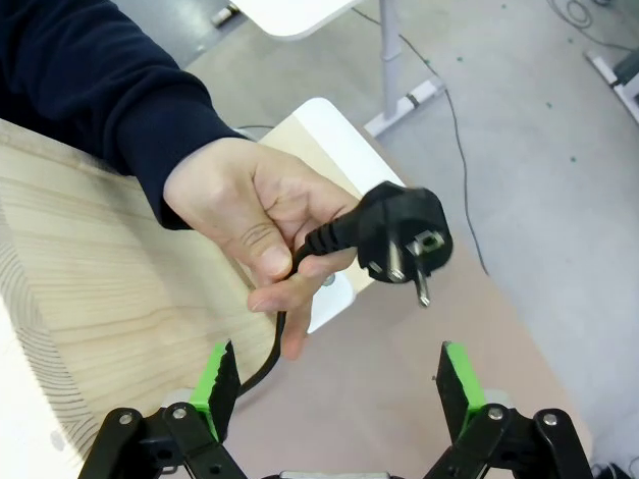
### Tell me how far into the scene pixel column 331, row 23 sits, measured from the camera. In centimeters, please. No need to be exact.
145

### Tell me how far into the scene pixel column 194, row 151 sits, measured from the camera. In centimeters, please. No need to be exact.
20

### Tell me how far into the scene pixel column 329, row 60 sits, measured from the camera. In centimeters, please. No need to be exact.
143

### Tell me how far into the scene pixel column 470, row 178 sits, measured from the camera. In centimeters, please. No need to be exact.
126

